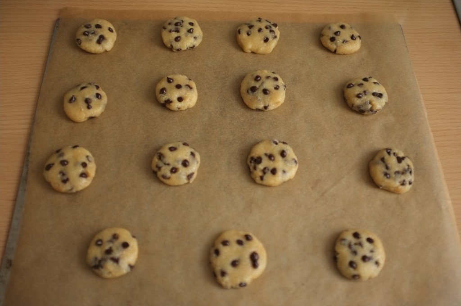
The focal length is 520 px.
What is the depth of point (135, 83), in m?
0.508
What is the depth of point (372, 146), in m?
0.489
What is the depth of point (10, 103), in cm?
49.9
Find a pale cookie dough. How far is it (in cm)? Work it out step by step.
Pixel: (237, 259)
Edge pixels: (223, 286), (250, 233)
Span in the image = √((250 - 223)² + (286 - 233)²) = 59 px
Real span ≈ 5.0 cm
Depth = focal length · real span / span in the image = 520 · 5.0 / 59 = 44.1 cm
